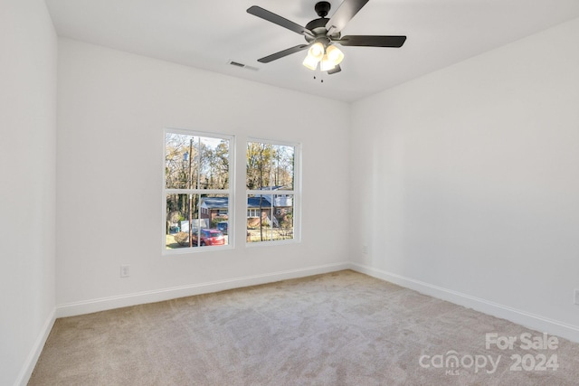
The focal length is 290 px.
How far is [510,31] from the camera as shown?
2768 millimetres

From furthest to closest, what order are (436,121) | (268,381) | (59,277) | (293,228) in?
(293,228) > (436,121) > (59,277) > (268,381)

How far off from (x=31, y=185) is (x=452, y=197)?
4023 mm

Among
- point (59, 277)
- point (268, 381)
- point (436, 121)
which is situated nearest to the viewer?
point (268, 381)

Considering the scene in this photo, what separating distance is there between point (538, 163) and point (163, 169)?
3910 millimetres

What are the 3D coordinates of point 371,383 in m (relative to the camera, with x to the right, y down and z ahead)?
(0.54, 1.26, 1.94)

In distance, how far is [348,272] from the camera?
4664 millimetres

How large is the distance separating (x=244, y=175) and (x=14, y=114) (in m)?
2.49

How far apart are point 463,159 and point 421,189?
64 cm

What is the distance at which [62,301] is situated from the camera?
2.93m

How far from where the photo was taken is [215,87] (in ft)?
12.4

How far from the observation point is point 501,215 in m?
3.05

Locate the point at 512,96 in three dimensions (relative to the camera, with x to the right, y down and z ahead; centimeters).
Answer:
(226, -98, 299)

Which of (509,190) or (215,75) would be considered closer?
(509,190)

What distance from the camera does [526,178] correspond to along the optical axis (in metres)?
2.88

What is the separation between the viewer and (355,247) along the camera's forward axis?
4832 millimetres

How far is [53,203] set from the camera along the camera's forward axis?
2.82 metres

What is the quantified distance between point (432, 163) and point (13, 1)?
4.03m

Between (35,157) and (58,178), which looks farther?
(58,178)

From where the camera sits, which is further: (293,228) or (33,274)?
(293,228)

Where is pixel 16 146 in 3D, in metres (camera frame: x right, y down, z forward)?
(-1.65, -0.28, 1.78)

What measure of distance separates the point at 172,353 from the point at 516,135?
3.74 m

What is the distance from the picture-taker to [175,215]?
3605 millimetres
